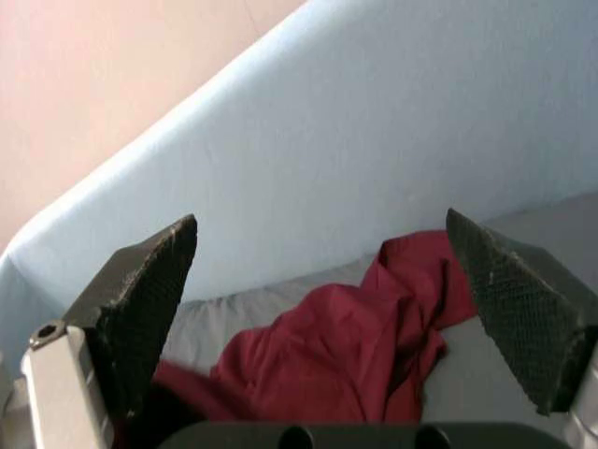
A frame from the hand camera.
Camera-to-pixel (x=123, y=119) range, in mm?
853
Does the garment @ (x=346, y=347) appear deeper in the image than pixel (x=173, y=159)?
no
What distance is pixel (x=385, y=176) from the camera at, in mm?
560
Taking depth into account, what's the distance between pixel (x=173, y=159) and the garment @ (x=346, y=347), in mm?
503
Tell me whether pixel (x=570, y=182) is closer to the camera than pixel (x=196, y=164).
yes
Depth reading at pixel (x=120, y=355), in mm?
78
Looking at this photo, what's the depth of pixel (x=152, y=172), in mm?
739
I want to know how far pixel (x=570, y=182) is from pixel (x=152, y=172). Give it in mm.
827
